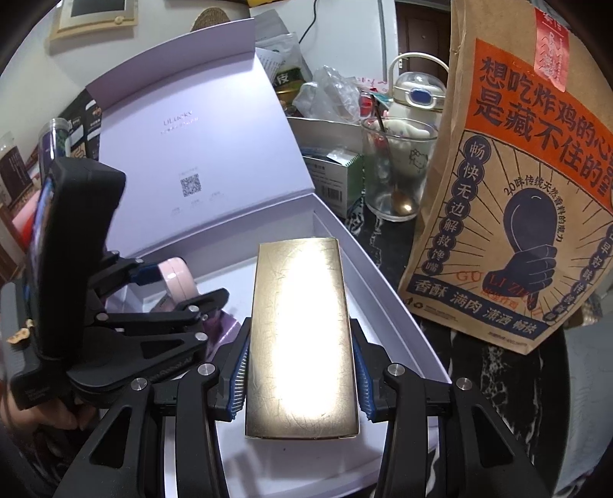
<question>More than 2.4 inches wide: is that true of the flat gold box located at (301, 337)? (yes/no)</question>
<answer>no</answer>
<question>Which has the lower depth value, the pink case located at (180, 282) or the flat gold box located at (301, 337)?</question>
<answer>It's the flat gold box.</answer>
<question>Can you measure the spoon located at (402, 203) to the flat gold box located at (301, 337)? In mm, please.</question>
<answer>Straight line: 226 millimeters.</answer>
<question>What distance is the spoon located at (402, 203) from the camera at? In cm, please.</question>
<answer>Depth: 25.7 centimeters.</answer>
